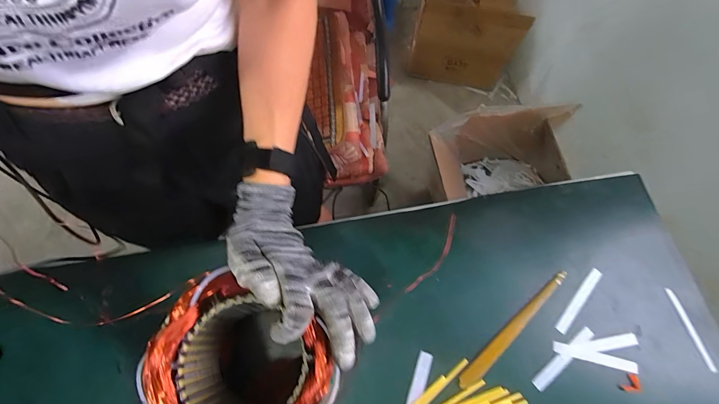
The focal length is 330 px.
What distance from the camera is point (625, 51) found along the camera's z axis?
1.02 m

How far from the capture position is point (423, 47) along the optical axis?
135.2cm

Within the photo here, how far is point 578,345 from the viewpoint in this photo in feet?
1.46

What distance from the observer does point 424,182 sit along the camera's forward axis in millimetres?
1264

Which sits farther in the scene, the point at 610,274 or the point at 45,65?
the point at 610,274

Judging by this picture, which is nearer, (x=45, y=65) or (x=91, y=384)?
(x=45, y=65)

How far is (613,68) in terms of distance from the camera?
1.06m

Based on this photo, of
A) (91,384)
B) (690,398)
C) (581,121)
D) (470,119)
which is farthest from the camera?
(581,121)

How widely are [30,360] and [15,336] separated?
3.9cm

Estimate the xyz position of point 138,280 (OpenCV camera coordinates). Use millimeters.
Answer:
(-294, 105, 438)

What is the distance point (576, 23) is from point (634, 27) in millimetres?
196

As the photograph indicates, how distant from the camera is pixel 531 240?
491 mm

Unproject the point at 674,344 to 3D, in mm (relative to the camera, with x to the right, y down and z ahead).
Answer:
(425, 193, 461)

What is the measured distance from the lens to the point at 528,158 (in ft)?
3.74

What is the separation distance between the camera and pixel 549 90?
4.171 feet

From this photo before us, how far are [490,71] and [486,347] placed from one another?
1085 millimetres

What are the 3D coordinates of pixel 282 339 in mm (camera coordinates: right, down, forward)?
(-60, 107, 259)

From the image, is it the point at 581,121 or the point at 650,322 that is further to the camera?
the point at 581,121

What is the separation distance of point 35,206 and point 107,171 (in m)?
1.21

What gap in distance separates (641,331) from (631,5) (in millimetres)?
979

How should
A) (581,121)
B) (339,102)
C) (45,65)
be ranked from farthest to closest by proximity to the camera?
(581,121) > (339,102) > (45,65)

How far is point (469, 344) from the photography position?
439 mm

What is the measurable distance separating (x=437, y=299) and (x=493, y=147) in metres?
0.75
